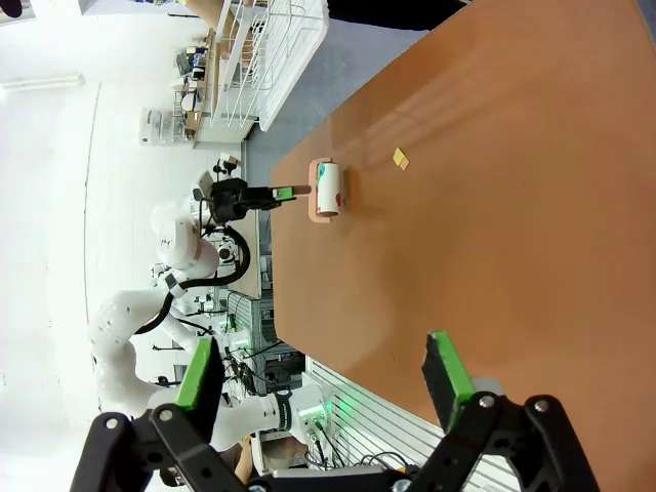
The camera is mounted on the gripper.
- Not the pixel distance, the real one: how far is point (x=291, y=337) from point (x=531, y=199)?
- 34 inches.
- Next: depth of point (x=33, y=322) minus depth of point (x=243, y=194).
- 88 inches.
- how far is it point (x=33, y=322) to point (x=625, y=162)
- 175 inches.
- How far from point (x=528, y=46) is point (x=621, y=179)?
- 7 inches.
- Which has the lower depth value, point (x=625, y=162) or point (x=291, y=337)?
- Point (x=625, y=162).
- Depth check: which is nearer the camera, point (x=528, y=46) or point (x=621, y=179)?
- Point (x=621, y=179).
- Estimate the distance from the camera to point (x=531, y=199).
- 14 inches.
